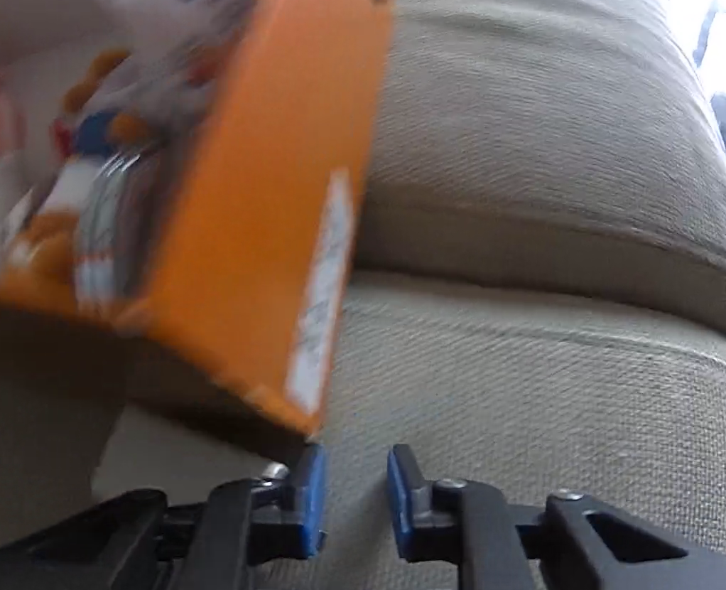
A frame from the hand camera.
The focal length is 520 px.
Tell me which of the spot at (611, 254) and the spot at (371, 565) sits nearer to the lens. spot at (371, 565)
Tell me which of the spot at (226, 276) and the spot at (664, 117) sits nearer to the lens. spot at (226, 276)
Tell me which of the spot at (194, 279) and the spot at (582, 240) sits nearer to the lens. spot at (194, 279)
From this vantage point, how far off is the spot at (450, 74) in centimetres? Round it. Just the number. 23
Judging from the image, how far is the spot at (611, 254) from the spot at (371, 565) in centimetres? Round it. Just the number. 15
